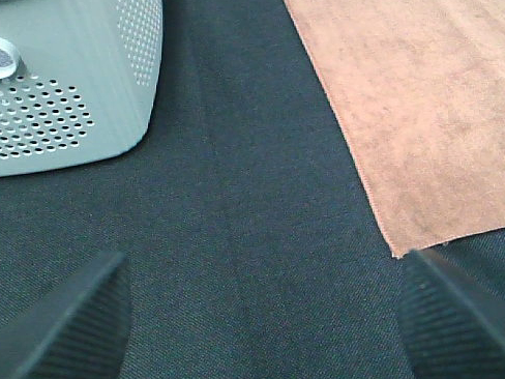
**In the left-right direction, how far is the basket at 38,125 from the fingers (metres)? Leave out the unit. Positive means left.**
+0.181

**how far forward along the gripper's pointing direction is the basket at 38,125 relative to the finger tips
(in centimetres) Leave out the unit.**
30.6

